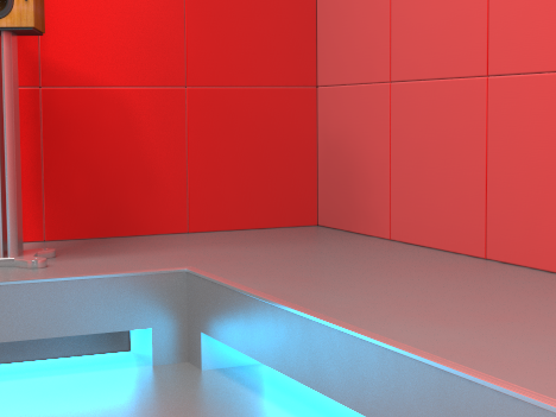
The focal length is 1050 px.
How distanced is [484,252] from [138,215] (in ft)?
3.94

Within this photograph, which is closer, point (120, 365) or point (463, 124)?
point (120, 365)

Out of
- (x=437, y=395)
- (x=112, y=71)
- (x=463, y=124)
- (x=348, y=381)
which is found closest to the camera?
(x=437, y=395)

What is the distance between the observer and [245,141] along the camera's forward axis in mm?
3680

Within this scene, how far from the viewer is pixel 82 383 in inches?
102

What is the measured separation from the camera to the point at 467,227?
3.00 metres

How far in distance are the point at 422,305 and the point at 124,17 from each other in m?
1.69

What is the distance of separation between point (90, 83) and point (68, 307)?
1025 mm

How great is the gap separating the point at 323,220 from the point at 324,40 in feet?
2.08

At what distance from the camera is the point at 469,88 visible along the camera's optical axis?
2957 millimetres

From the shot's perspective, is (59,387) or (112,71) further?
(112,71)

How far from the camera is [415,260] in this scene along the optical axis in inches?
115

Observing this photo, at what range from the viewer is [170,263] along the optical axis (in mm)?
2891

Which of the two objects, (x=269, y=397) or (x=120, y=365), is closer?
(x=269, y=397)

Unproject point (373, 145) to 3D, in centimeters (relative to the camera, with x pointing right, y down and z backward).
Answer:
(31, -20, -345)

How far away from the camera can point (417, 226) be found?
10.6 feet

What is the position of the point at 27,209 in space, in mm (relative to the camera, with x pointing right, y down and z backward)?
(-809, 4, -3371)

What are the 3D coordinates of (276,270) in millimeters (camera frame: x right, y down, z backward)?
(-5, 161, -2751)

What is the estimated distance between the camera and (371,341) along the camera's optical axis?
1911mm

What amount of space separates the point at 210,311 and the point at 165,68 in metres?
1.18

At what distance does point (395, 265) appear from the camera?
282 centimetres

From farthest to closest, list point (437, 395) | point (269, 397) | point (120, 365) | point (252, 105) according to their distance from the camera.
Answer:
point (252, 105), point (120, 365), point (269, 397), point (437, 395)

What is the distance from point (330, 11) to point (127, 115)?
80 centimetres
